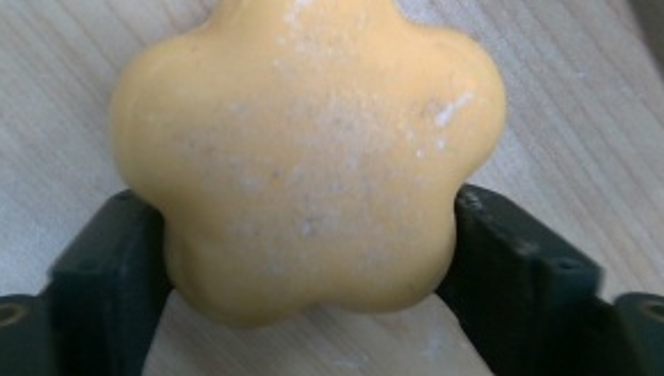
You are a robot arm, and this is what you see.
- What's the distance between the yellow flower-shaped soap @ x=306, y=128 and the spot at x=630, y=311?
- Straight-line distance, the yellow flower-shaped soap @ x=306, y=128 to the spot at x=630, y=311: 4.8 centimetres.
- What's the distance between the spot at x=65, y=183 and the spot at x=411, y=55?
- Straight-line distance, the spot at x=65, y=183 to the spot at x=411, y=55: 7.3 centimetres.
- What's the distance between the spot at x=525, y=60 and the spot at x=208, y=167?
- Straight-line distance, the spot at x=525, y=60 to the spot at x=208, y=167: 7.9 centimetres.
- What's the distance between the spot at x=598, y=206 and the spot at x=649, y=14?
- Straight-line distance, the spot at x=598, y=206 to the spot at x=649, y=14: 4.4 centimetres.
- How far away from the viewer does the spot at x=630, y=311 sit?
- The spot at x=630, y=311 is at a depth of 6.8 centimetres.
